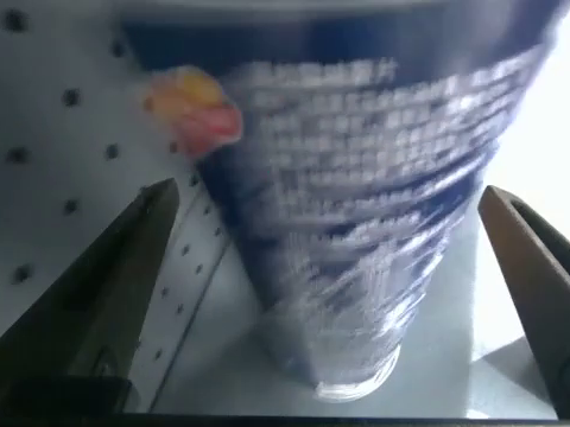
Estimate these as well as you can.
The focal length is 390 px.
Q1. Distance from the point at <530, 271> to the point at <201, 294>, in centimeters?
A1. ~17.3 centimeters

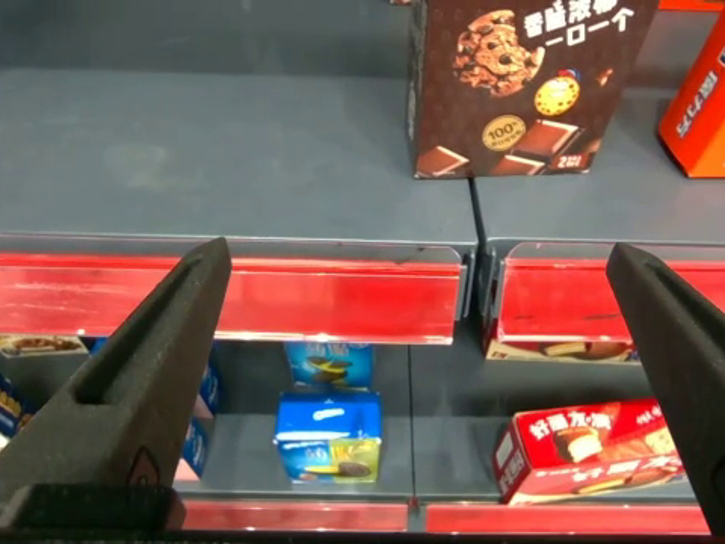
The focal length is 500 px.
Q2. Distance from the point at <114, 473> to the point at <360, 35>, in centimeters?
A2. ~34.0 centimeters

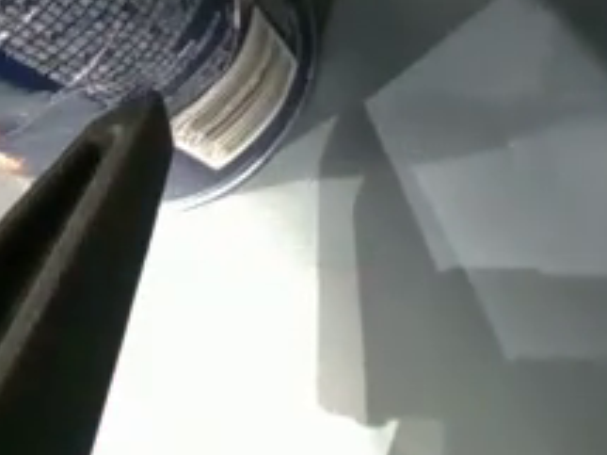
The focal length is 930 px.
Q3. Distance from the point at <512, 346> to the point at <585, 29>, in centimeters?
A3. ~7.0 centimeters

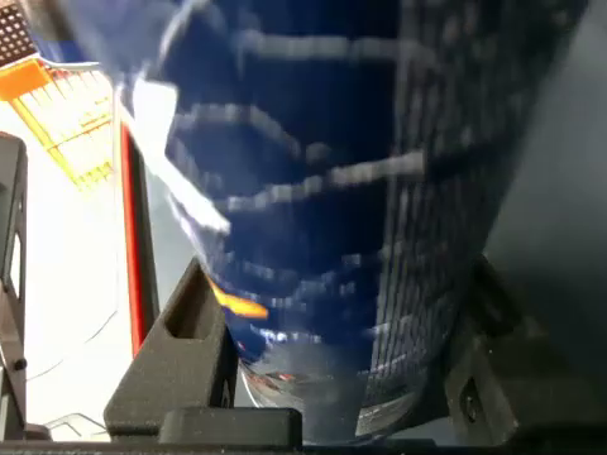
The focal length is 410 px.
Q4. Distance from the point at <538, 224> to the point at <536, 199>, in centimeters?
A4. ~1.6 centimeters

